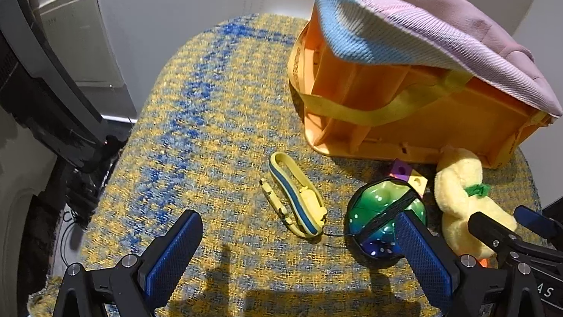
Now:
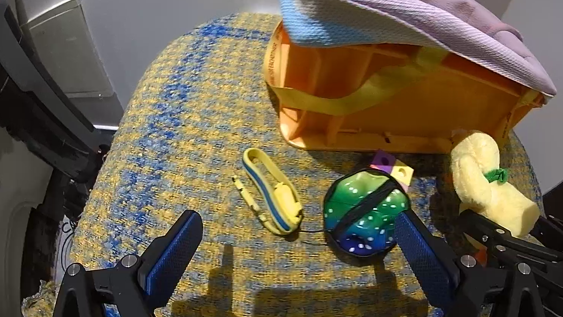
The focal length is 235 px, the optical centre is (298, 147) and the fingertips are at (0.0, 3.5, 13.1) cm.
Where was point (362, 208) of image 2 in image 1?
[387, 215]
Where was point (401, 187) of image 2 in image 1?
[419, 196]
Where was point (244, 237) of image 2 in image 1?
[269, 239]
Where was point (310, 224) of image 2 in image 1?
[332, 228]
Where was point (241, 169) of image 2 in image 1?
[266, 172]
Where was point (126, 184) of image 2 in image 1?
[147, 181]
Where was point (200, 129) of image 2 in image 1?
[225, 130]
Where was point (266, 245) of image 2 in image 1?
[289, 247]
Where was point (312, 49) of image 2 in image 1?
[352, 63]
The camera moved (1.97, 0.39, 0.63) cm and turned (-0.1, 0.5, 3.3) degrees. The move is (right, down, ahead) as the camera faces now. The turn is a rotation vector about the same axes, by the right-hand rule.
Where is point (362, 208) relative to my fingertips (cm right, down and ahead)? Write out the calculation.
Same point in image 1: (387, 215)
Lens distortion: too large to triangulate
Depth ≈ 13.3 cm
Right of the camera ≈ 3.8 cm
Down from the camera ≈ 3.6 cm
Offset = (right, down, depth) - fingertips = (3.8, 3.6, 13.3) - (0.0, 3.5, 13.1) = (3.8, 0.1, 0.2) cm
Between the fingers? maybe
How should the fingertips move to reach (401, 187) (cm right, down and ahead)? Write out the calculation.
Same point in image 1: (419, 196)
Lens distortion: too large to triangulate
Depth ≈ 13.8 cm
Right of the camera ≈ 6.6 cm
Down from the camera ≈ 2.5 cm
Offset = (right, down, depth) - fingertips = (6.6, 2.5, 13.8) - (0.0, 3.5, 13.1) = (6.6, -1.0, 0.7) cm
Between the fingers? no
